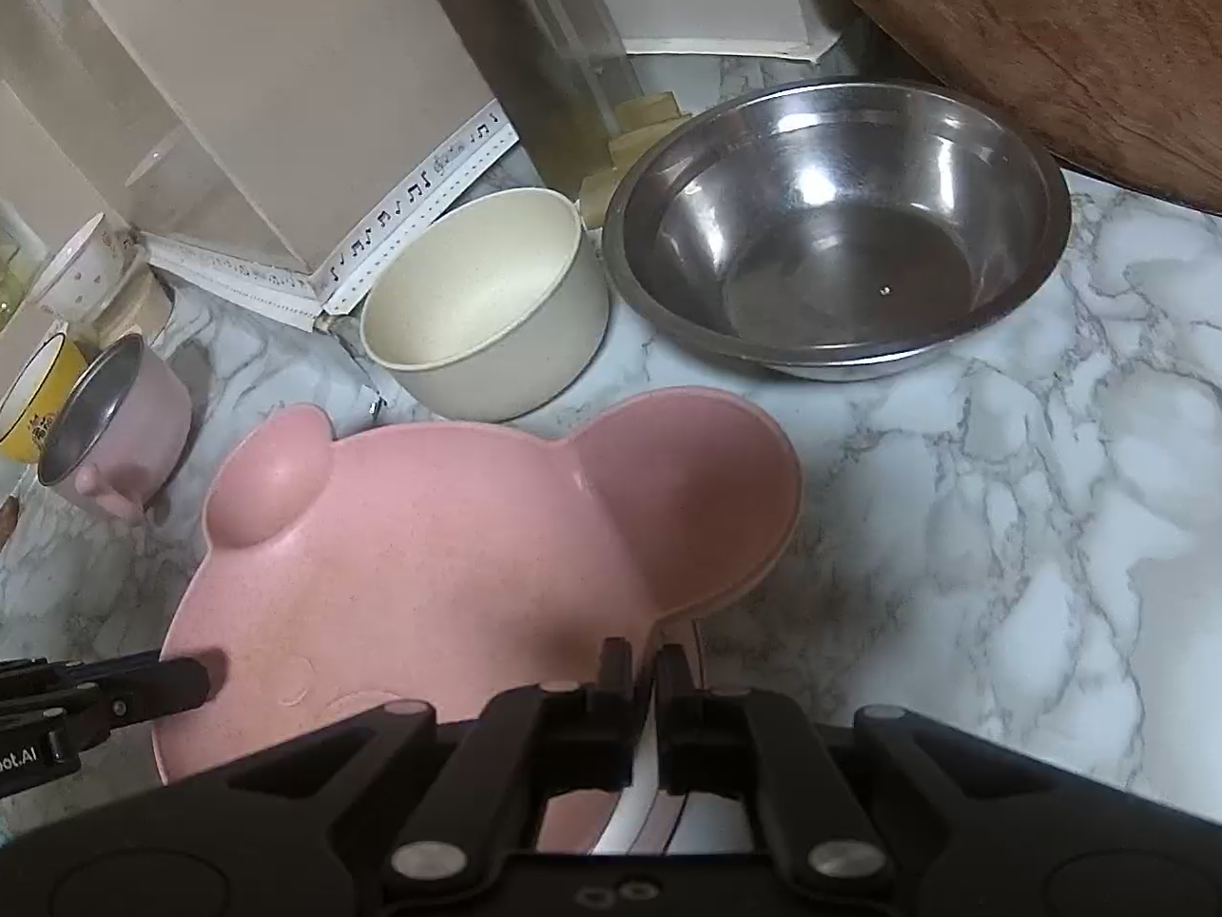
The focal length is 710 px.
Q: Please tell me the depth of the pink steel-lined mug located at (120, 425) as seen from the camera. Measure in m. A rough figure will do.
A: 0.34 m
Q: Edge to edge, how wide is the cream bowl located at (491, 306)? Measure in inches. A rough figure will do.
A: 4 in
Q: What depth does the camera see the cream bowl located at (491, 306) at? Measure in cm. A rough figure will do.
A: 35 cm
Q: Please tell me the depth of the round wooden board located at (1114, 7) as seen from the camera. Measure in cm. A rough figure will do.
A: 19 cm
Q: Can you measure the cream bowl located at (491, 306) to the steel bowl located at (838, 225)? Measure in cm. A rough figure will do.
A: 18 cm
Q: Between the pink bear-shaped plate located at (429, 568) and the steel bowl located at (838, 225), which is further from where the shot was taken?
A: the steel bowl
